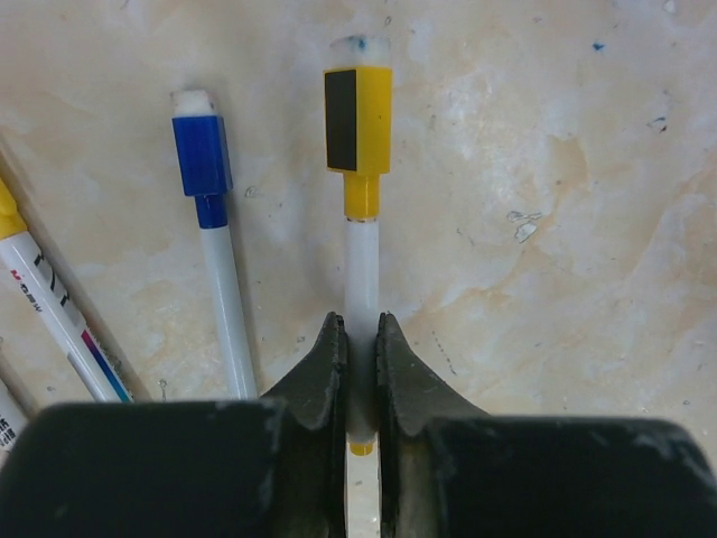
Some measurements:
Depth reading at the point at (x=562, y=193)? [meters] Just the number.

0.153

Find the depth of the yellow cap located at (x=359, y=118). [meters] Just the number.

0.097

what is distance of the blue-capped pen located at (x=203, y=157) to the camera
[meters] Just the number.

0.128

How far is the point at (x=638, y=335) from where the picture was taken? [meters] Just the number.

0.172

